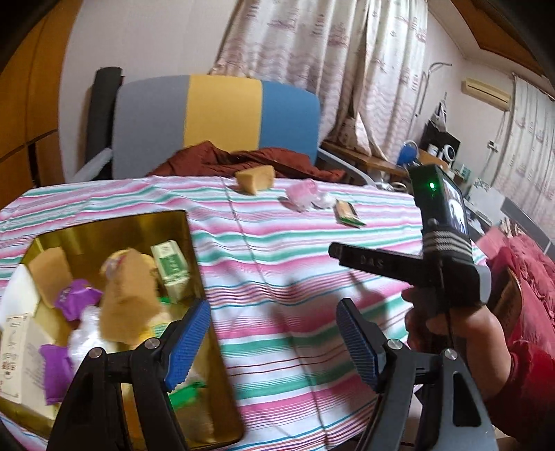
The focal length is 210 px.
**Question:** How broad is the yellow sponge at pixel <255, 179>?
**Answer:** 5.4 cm

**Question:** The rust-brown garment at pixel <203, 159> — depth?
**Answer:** 62.8 cm

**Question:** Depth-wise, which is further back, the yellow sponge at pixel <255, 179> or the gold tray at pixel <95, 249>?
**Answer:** the yellow sponge

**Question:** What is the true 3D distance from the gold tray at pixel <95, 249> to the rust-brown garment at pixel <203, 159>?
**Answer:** 48.0 cm

